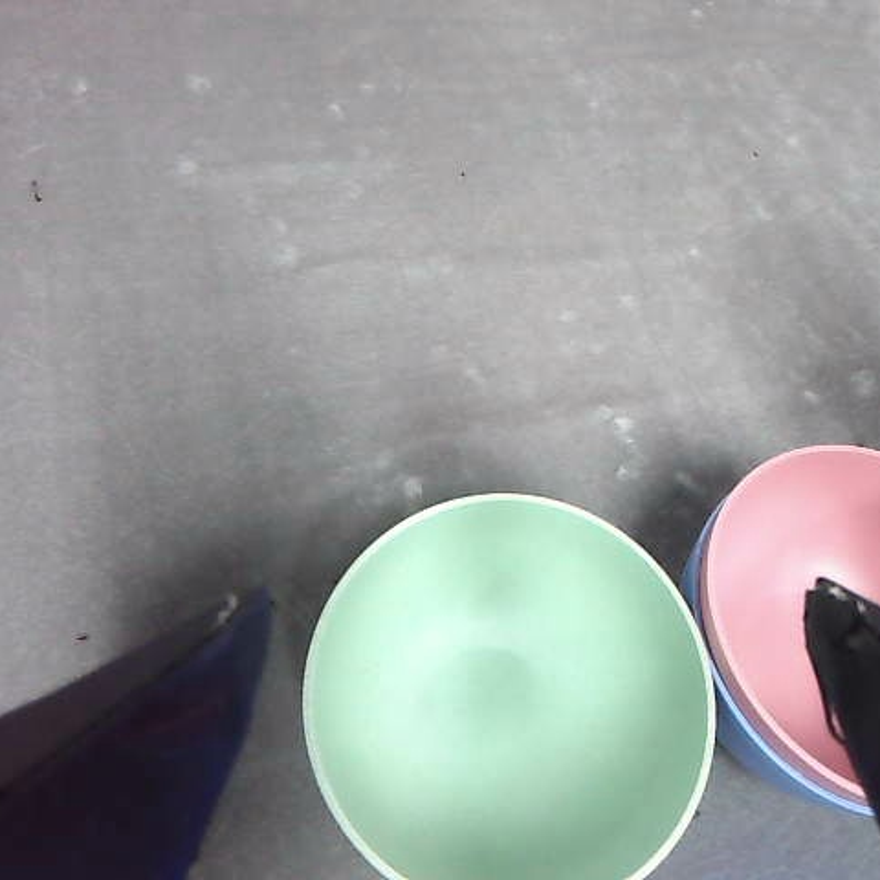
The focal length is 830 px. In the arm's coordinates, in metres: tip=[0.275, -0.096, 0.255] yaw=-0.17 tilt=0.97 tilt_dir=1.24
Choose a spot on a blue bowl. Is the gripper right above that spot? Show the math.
Blue bowl: at (739, 737)
Spot straight below the gripper: (414, 831)
Error right in the picture ≈ 0.126 m
Error up in the picture ≈ 0.037 m
Picture right, in the arm's axes = (cos(yaw), sin(yaw)) = (cos(-0.17), sin(-0.17)) = (0.986, -0.169)
Picture up, in the arm's axes = (-sin(yaw), cos(yaw)) = (0.169, 0.986)
Move = error right × picture right + error up × picture up = 0.126 × (0.986, -0.169) + 0.037 × (0.169, 0.986) = (0.130, 0.015) m
New position = tip + move = (0.275, -0.096) + (0.130, 0.015) = (0.405, -0.081) m
Distance to move = √(0.130² + 0.015²) = 0.131 m
Lined up (within 0.02 m)? 0.131 ≥ 0.02, so no
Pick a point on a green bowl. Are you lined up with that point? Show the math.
Green bowl: at (508, 695)
Spot straight below the gripper: (414, 831)
Error right in the picture ≈ 0.040 m
Error up in the picture ≈ 0.062 m
Picture right, in the arm's axes = (cos(yaw), sin(yaw)) = (cos(-0.17), sin(-0.17)) = (0.986, -0.169)
Picture up, in the arm's axes = (-sin(yaw), cos(yaw)) = (0.169, 0.986)
Move = error right × picture right + error up × picture up = 0.040 × (0.986, -0.169) + 0.062 × (0.169, 0.986) = (0.050, 0.054) m
New position = tip + move = (0.275, -0.096) + (0.050, 0.054) = (0.325, -0.042) m
Distance to move = √(0.050² + 0.054²) = 0.074 m
Lined up (within 0.02 m)? 0.074 ≥ 0.02, so no
